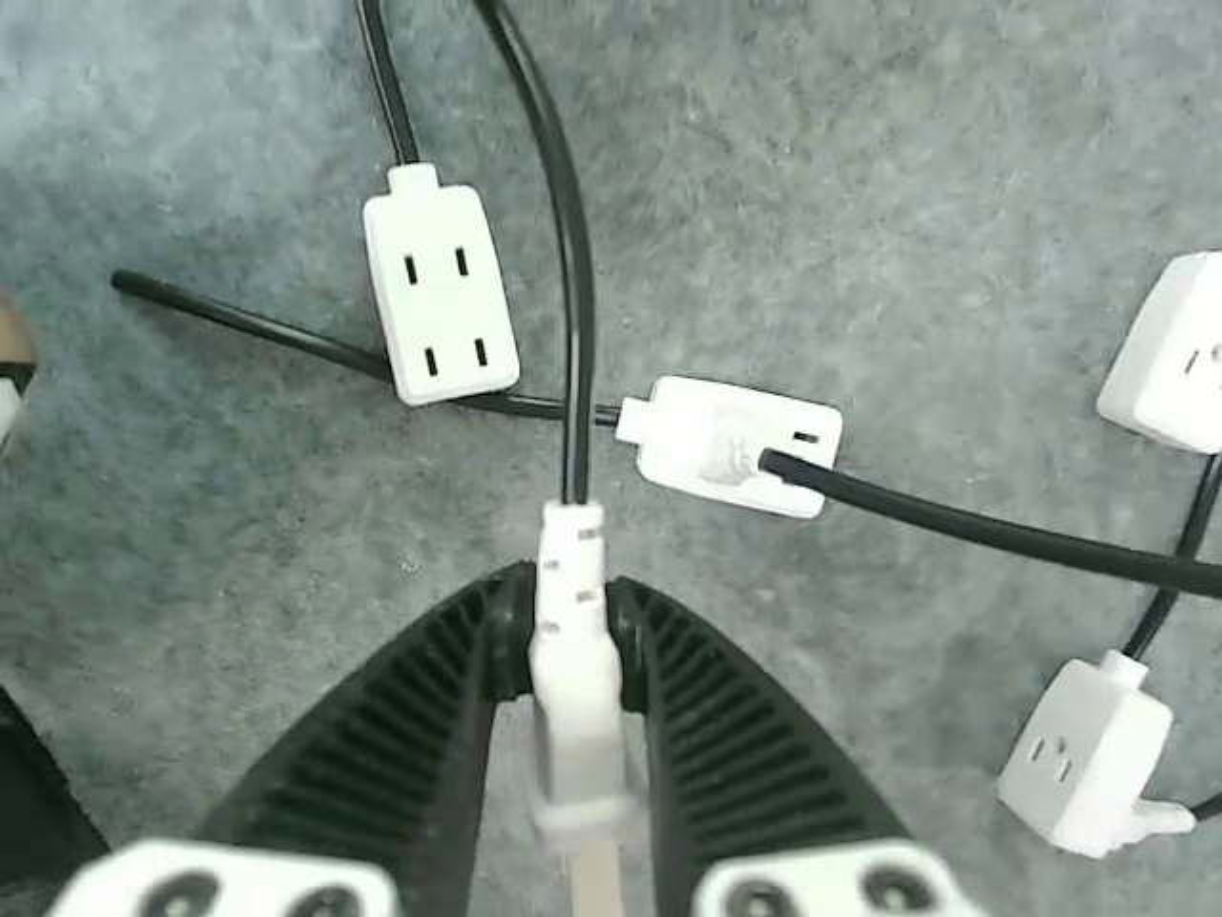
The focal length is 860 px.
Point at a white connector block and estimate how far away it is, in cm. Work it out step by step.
Position in the image: (732, 446)
Opposite edges: (713, 500), (738, 386)
Size in pixels = √((738 - 713)² + (500 - 386)²) = 117 px
Physical size ≈ 3.0 cm
Depth = focal length × physical size / size in pixels = 860 × 3.0 / 117 = 22.1 cm
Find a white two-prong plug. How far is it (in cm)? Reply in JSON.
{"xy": [571, 660], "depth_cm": 11.6}
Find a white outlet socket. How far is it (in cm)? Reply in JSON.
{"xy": [442, 304], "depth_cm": 20.4}
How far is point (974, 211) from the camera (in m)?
0.237
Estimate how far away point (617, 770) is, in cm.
12.3
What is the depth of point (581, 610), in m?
0.119
